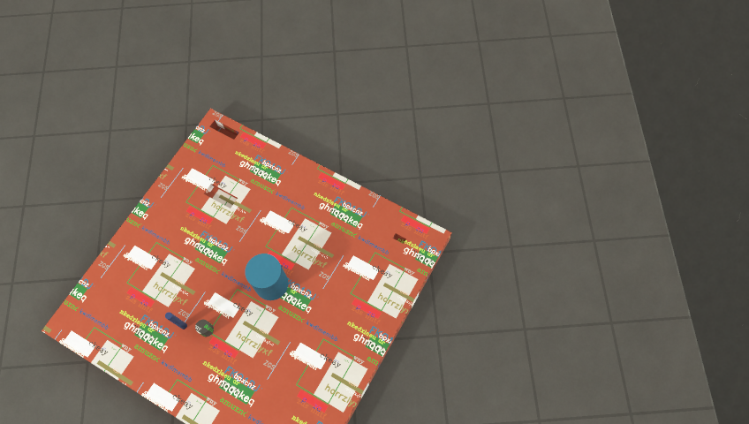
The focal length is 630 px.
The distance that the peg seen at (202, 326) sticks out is 1.0 centimeters.
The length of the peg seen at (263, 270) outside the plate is 3.0 centimeters.
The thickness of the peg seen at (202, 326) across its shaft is 0.9 centimeters.
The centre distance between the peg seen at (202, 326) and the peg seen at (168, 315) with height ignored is 1.5 centimeters.
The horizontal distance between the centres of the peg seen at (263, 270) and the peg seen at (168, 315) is 6.0 centimeters.
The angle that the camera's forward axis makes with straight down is 22°.
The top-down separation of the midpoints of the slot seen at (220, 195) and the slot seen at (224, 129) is 5.1 centimeters.
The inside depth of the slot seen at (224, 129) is 0.9 centimeters.
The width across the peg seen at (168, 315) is 0.4 centimeters.
